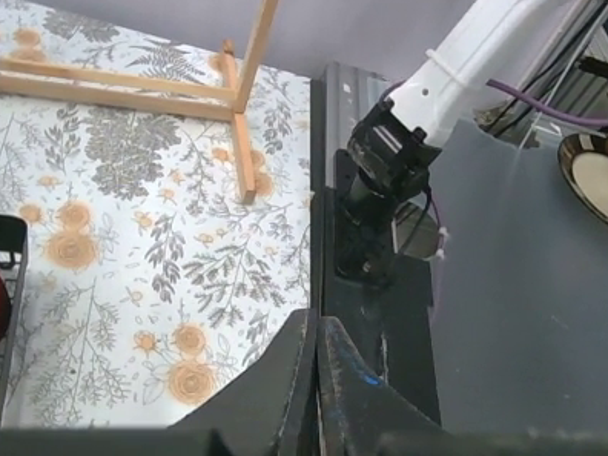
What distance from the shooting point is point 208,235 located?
62.9 cm

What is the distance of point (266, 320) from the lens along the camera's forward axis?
0.585m

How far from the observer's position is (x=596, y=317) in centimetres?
73.2

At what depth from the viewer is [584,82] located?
1155 mm

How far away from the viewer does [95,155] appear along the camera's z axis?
652 mm

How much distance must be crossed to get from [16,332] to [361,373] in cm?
47.7

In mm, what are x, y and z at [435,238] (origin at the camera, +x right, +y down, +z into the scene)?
(158, 13, 718)

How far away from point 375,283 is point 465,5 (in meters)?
0.430

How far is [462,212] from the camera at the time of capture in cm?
77.8

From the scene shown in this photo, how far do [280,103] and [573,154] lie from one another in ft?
1.528

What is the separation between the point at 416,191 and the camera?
0.635m

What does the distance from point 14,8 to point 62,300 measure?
43.6 centimetres

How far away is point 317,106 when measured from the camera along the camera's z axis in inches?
32.64

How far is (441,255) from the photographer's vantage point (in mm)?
717

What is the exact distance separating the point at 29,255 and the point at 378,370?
1.713 feet

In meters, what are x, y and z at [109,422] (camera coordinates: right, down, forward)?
(-0.155, 0.156, 0.477)

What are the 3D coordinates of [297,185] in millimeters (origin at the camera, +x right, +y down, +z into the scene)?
(-8, -50, 719)

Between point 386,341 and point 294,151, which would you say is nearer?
point 386,341

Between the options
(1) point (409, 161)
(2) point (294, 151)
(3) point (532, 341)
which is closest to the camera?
(1) point (409, 161)

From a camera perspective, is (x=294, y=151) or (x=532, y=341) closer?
(x=532, y=341)

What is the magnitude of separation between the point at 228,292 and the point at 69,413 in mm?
183

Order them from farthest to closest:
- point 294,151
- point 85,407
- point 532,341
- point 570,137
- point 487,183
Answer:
point 570,137 > point 487,183 > point 294,151 > point 532,341 > point 85,407

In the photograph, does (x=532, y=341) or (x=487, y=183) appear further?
(x=487, y=183)
